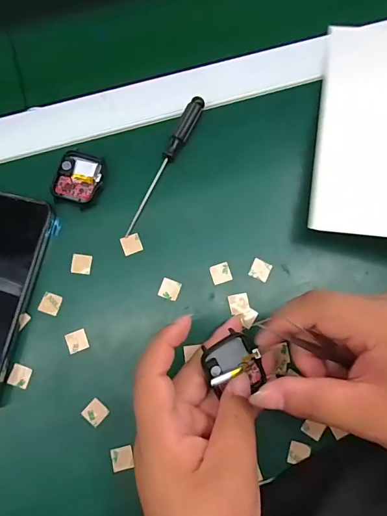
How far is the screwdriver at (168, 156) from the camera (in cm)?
31.0
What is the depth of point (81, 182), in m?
0.305
